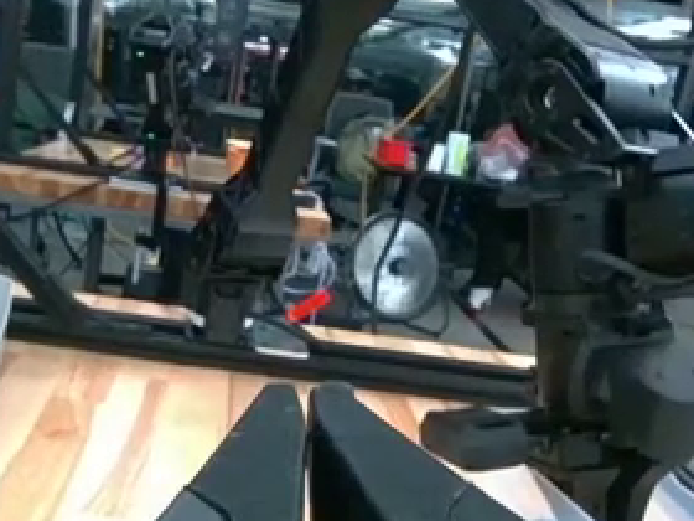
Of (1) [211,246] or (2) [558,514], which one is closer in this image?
(2) [558,514]

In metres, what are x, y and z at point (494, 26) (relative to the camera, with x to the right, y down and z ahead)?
(0.081, -0.132, 0.477)

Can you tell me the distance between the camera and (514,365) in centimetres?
86.5

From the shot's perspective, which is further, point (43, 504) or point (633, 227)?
point (43, 504)

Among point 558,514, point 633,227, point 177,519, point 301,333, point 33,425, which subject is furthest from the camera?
point 301,333

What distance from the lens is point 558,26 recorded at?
0.444m

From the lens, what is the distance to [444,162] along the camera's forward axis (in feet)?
13.831

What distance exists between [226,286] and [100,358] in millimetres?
134

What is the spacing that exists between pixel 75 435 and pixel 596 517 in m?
0.341

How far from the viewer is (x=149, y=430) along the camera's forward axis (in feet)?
1.924

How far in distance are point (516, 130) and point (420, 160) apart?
12.360ft

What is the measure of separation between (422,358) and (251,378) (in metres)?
0.189

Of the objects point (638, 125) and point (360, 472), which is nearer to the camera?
point (360, 472)

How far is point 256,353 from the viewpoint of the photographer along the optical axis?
0.749 metres

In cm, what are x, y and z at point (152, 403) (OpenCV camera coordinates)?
(-15.7, 11.4, 63.4)

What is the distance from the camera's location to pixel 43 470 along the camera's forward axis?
496 millimetres

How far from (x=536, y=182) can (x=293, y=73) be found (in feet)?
0.909

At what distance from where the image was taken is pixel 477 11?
1.605 feet

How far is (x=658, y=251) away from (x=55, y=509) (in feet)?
1.151

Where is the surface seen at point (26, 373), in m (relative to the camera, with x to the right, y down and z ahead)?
(-0.267, 0.094, 0.645)

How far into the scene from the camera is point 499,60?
0.468m

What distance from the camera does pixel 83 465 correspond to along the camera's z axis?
51.4 centimetres

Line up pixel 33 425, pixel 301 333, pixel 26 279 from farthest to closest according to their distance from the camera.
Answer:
pixel 301 333
pixel 26 279
pixel 33 425
